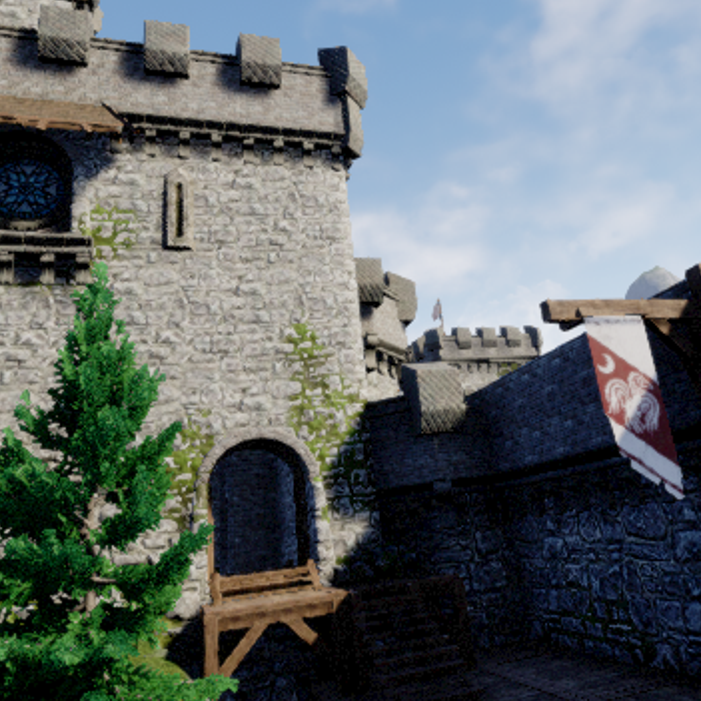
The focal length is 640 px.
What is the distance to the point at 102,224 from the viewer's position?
62.9 ft

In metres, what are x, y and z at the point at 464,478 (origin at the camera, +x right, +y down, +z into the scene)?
(3.28, 3.59, 18.35)

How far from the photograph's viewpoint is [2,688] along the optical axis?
336 inches

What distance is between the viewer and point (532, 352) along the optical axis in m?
58.8

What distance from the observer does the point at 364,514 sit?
18.7m

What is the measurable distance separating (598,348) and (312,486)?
10.8 meters

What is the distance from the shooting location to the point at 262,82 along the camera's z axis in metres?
21.2

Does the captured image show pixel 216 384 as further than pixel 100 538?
Yes

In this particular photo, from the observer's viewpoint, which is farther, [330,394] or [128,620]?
[330,394]

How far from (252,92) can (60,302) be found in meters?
9.25

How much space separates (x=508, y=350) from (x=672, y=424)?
155 feet

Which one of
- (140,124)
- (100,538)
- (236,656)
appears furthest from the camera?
(140,124)

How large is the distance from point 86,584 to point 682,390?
1025 cm

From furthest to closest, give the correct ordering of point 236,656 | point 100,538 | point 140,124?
point 140,124
point 236,656
point 100,538

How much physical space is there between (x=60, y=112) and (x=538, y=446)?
649 inches

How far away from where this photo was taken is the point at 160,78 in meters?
20.6

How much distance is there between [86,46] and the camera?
64.7 feet

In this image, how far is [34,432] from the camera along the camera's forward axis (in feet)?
32.1

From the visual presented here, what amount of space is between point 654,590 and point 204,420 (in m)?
11.9

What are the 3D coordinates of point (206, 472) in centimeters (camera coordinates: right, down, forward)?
(-382, 321, 1785)

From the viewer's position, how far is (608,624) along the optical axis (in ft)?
48.0

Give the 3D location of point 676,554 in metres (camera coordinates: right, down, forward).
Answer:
(6.43, 3.98, 12.49)

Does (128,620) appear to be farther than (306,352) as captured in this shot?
No
